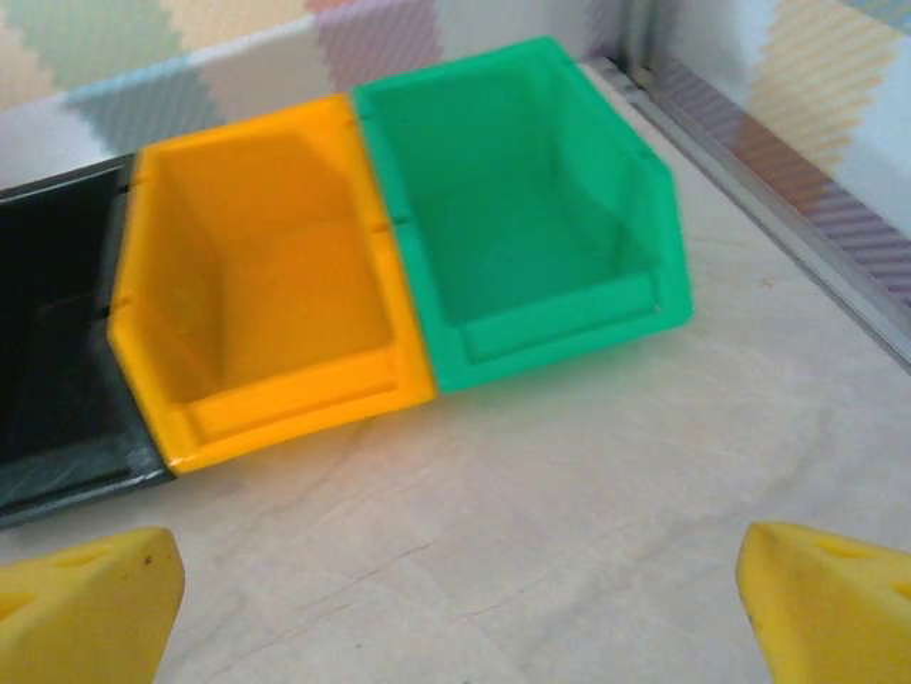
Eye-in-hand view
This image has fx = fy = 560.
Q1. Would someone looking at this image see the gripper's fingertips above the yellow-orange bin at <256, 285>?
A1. no

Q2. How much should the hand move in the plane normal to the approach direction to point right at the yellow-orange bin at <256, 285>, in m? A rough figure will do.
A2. left 0.12 metres, then down 0.05 metres

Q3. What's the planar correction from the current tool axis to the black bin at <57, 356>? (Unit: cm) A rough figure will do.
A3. left 24 centimetres, then down 8 centimetres

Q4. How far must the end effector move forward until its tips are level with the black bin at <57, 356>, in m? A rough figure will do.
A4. approximately 0.23 metres

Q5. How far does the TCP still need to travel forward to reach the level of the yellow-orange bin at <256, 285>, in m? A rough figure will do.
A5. approximately 0.25 metres

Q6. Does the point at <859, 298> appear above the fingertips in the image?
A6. yes

